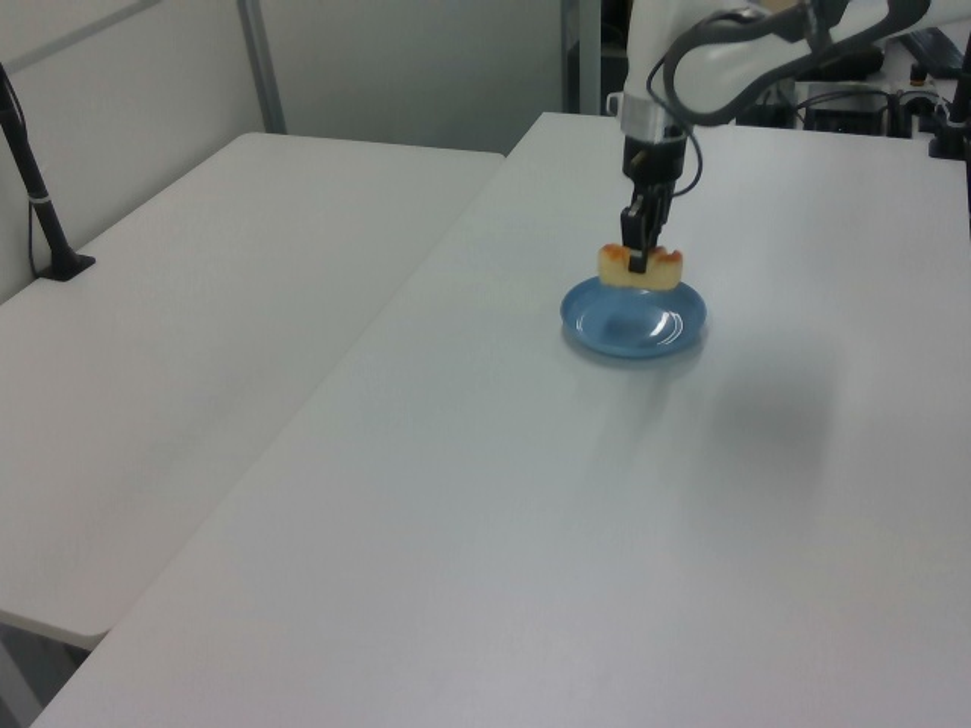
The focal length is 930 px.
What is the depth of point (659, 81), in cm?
105.0
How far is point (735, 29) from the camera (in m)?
0.925
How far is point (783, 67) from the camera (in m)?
0.906
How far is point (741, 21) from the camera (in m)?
0.965
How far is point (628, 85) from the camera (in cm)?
107.8
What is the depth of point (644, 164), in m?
1.110
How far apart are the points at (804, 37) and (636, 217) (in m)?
0.297
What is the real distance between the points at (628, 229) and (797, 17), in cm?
32.8
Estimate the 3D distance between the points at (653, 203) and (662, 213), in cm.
4.1
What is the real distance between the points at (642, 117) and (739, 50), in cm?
17.8
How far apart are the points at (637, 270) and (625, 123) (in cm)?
19.6
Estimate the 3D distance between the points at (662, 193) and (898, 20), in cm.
36.5
